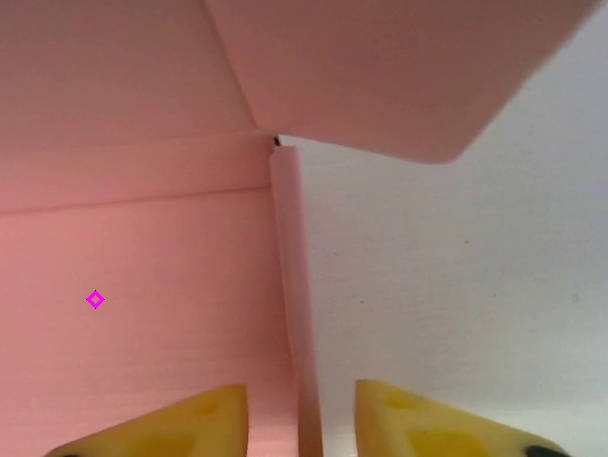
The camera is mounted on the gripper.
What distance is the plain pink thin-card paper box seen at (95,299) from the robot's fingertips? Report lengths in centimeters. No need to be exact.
7 centimetres

